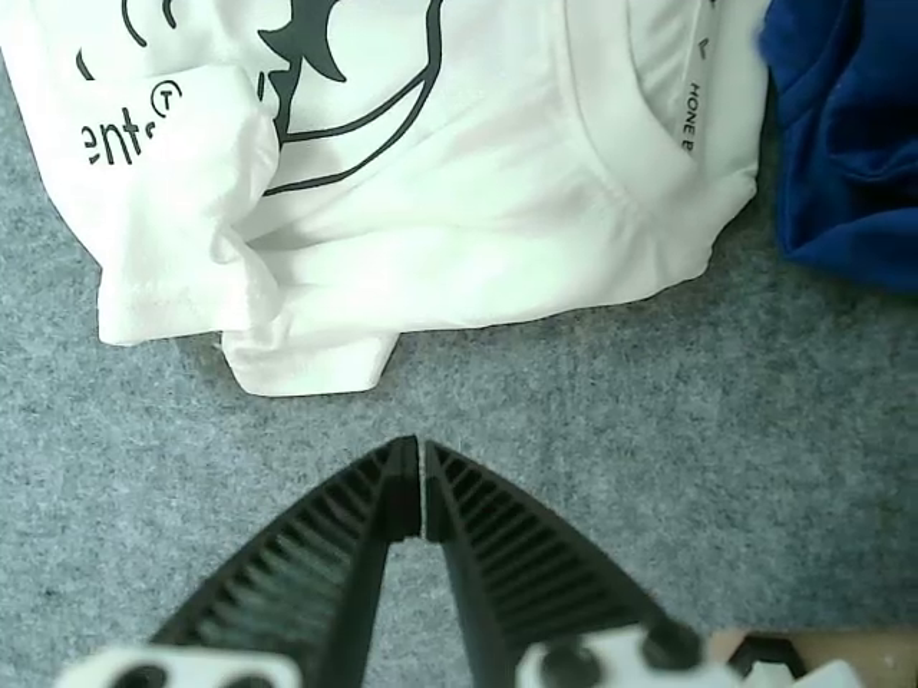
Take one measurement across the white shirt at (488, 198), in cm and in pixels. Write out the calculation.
True span ≈ 24.2 cm
Endpoints: (50, 198), (750, 198)
Apparent span = 750 - 50 = 700 px
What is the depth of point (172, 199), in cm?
19.2
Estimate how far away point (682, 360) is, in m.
0.206
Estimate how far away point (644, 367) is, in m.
0.209
